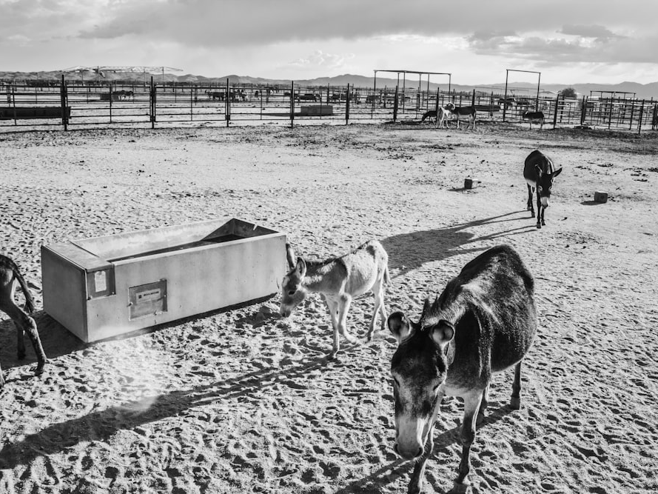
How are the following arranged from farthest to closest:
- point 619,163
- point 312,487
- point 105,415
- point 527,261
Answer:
point 619,163 → point 527,261 → point 105,415 → point 312,487

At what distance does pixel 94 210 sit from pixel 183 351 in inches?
221

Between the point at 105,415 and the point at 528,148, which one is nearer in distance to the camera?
the point at 105,415

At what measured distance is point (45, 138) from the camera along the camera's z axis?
66.8ft

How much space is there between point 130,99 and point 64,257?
44914 millimetres

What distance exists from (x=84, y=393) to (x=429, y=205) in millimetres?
9124

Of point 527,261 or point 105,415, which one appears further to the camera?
point 527,261

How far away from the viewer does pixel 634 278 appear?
27.9 feet

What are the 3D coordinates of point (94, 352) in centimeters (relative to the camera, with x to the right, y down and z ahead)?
(-236, 106, 580)

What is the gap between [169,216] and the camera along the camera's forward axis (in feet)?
34.0

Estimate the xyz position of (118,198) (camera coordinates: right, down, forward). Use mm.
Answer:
(-4247, -987, 11666)

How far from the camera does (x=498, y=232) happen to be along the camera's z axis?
10856mm

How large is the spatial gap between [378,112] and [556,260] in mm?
33046

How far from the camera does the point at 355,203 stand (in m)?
12.4

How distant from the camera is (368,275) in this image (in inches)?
247

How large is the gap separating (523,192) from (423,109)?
30373mm

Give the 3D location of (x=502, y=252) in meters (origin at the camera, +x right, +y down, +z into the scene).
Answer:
(1.56, 0.05, 5.16)

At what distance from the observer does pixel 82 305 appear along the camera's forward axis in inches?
229

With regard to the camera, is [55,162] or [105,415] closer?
[105,415]

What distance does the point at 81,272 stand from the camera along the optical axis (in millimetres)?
5765

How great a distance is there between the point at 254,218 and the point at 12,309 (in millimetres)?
5656

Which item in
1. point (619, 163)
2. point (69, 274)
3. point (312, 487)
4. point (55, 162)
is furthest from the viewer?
point (619, 163)

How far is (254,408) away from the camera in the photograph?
5.00 meters
